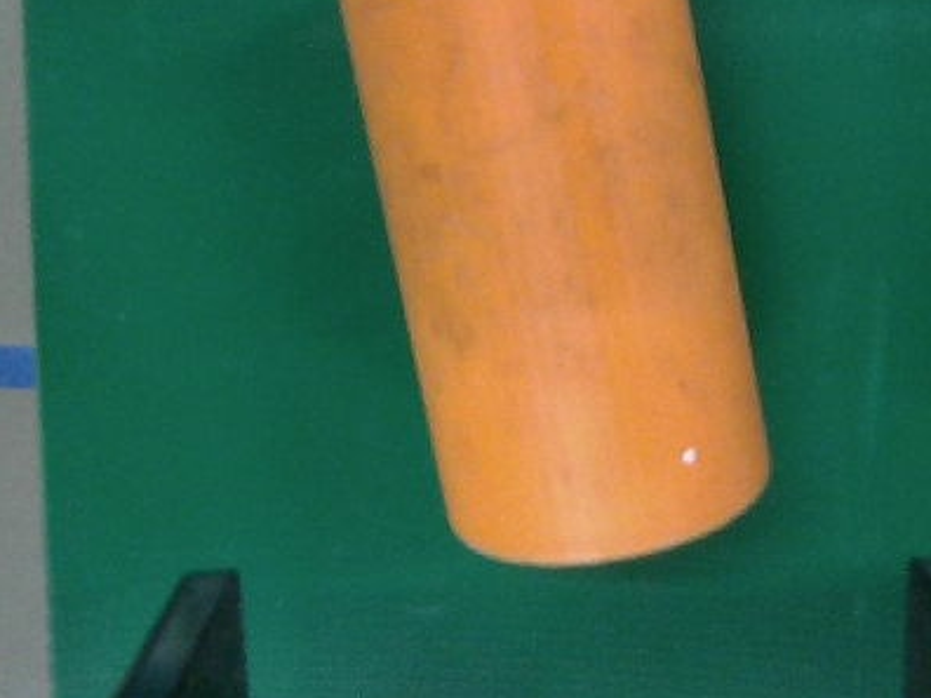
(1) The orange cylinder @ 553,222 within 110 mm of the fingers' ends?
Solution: yep
